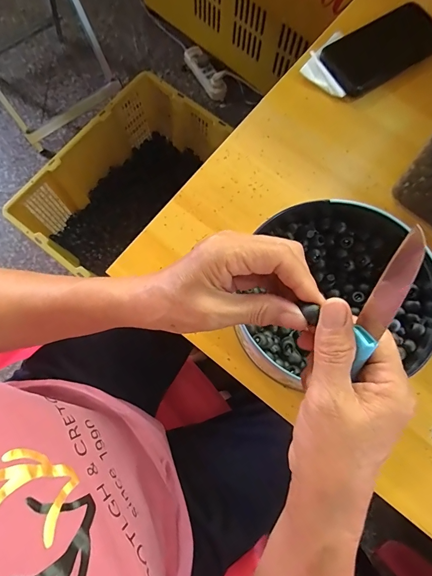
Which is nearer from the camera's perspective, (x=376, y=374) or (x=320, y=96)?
(x=376, y=374)

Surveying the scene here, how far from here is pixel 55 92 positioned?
105.9cm

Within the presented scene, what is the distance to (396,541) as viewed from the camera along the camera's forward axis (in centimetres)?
77.3

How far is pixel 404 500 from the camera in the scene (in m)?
0.34

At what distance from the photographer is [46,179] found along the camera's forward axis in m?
0.74

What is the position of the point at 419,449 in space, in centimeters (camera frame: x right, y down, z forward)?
(21.0, 16.9, 35.8)

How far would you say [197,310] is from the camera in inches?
9.03

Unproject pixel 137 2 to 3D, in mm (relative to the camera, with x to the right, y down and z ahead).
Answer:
(-263, -939, 1161)

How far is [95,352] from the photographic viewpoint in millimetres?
509

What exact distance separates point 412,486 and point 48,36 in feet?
4.67

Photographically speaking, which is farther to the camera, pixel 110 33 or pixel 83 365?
pixel 110 33

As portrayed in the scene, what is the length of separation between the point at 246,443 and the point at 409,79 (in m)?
0.52

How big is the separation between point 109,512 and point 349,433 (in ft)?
0.55

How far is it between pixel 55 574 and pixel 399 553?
87.9cm

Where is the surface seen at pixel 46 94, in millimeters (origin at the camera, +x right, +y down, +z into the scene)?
(-525, -592, 1062)

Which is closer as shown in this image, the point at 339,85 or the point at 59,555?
the point at 59,555

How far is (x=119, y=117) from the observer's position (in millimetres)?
824

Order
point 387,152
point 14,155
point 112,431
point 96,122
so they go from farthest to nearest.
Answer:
point 14,155, point 96,122, point 387,152, point 112,431

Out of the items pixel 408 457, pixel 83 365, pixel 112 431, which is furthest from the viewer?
pixel 83 365

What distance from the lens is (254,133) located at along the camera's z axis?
1.466 feet

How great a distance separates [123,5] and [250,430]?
1.36 meters

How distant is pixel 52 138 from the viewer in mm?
1010

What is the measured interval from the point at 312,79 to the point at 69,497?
52.2 centimetres
